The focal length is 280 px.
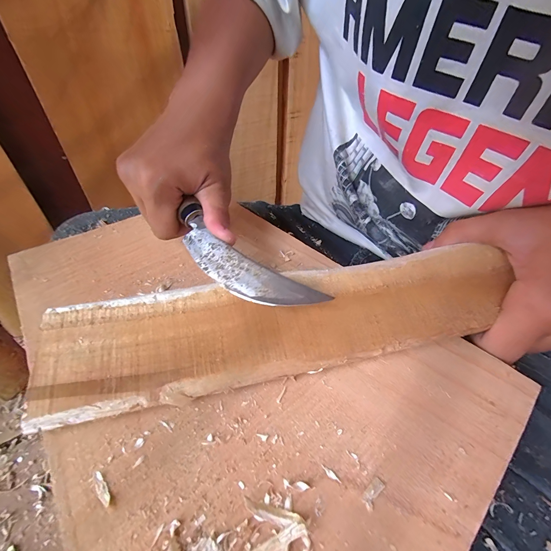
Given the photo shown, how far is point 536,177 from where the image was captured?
16.8 centimetres

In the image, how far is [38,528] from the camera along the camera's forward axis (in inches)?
10.88

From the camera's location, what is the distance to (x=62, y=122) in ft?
1.033

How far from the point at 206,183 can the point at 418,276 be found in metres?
0.156

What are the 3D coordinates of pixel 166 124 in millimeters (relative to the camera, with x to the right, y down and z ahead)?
(-83, -115, 215)

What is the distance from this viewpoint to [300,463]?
123 millimetres

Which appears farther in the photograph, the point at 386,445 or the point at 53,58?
the point at 53,58

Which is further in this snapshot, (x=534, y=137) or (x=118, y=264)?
(x=118, y=264)

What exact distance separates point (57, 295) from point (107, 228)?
9.3cm

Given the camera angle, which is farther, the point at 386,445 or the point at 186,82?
the point at 186,82

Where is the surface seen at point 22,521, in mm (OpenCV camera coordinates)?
(-251, 244, 279)

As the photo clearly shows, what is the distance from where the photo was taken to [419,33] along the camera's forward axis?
0.175m

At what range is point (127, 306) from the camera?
5.94 inches

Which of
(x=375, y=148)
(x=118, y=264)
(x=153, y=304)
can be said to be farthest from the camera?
(x=375, y=148)

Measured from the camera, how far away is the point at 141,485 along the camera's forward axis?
0.116m

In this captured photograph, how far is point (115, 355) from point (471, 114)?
0.832 feet

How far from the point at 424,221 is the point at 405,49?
0.379 feet

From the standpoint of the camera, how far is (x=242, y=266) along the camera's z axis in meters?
0.167

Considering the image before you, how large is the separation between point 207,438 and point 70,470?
58 millimetres

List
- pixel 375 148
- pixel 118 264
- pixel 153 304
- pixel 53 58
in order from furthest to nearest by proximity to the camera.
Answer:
pixel 53 58 → pixel 375 148 → pixel 118 264 → pixel 153 304

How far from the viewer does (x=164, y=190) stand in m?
0.189

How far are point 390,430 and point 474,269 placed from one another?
0.120 metres

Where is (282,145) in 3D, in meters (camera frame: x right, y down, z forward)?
(0.013, -0.238, 0.516)
